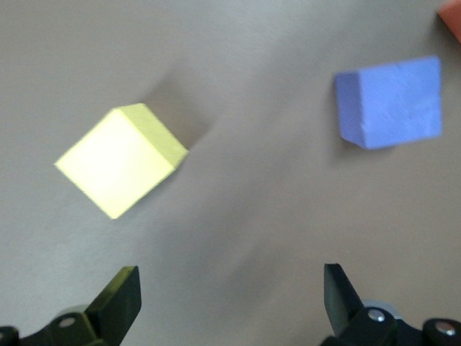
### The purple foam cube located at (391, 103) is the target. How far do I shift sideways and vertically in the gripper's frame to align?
right: 11.3 centimetres and up: 8.9 centimetres

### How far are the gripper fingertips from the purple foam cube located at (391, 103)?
about 16.3 centimetres

